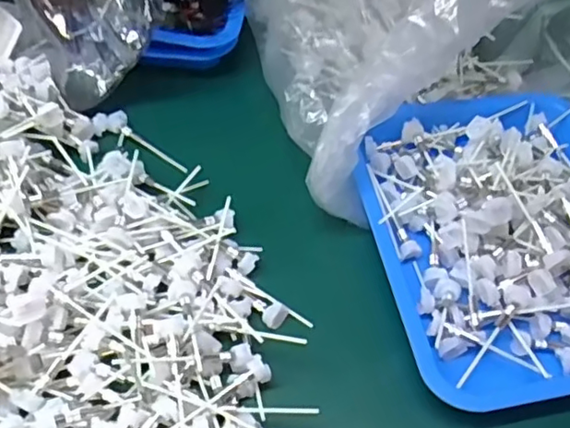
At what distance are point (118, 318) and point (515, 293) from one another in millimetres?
271

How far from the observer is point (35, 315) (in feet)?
1.238

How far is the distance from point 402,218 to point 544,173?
0.405 ft

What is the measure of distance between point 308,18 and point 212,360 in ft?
1.174

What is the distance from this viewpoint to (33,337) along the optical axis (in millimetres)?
379

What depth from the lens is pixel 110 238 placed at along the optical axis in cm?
43.9

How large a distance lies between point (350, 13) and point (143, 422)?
40.8 centimetres

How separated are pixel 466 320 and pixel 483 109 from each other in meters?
0.231

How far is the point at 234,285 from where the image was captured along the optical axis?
1.423ft

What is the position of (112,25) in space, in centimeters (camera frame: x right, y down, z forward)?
(-14.5, -15.8, 54.8)

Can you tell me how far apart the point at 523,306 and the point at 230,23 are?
15.04 inches

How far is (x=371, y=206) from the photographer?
463 millimetres

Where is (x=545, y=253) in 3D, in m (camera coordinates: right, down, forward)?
(0.185, 0.029, 0.412)

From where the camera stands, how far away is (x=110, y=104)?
0.566 m

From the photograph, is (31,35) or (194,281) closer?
(194,281)

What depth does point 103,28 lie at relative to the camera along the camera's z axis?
0.553m

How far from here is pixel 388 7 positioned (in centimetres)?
57.4

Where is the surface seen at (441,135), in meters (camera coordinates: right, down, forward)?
(0.140, -0.068, 0.533)

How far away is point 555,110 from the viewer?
0.547 meters

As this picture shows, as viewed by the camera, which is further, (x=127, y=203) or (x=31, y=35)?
(x=31, y=35)
